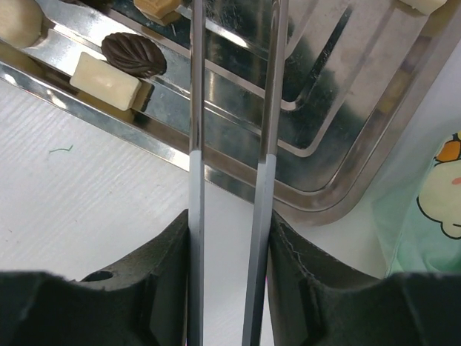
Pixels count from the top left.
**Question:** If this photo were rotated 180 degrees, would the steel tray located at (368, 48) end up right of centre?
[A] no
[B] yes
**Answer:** [A] no

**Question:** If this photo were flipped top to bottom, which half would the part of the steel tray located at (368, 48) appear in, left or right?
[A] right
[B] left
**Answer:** [A] right

